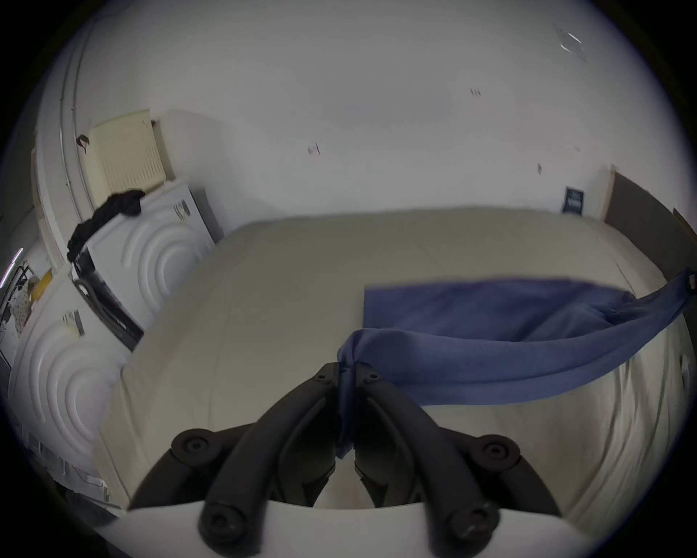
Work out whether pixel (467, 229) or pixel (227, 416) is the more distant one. I'd go with pixel (467, 229).
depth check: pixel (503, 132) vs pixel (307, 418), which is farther It's pixel (503, 132).
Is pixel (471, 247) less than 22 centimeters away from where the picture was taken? No.
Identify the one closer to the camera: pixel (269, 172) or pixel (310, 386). Going with pixel (310, 386).
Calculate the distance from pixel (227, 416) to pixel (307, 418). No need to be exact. My estimate is 29 centimeters.
